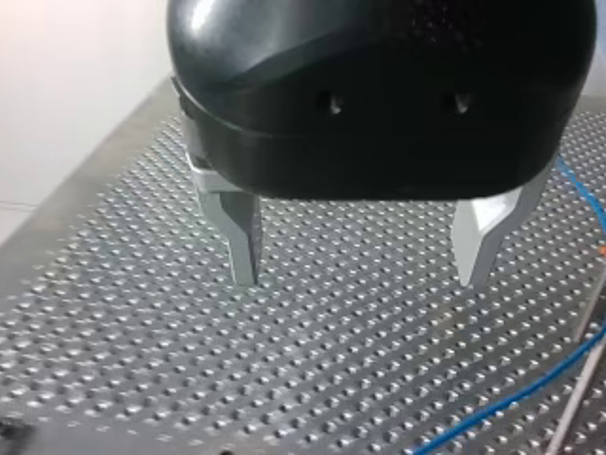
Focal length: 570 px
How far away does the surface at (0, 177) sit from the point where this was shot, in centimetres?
Approx. 172.7cm
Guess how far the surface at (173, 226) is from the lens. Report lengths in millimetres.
Approx. 552mm
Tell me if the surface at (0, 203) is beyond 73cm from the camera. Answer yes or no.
Yes
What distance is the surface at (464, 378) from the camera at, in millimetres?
Approx. 403mm
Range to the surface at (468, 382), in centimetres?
Approx. 40.1cm
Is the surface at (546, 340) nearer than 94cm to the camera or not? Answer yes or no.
Yes
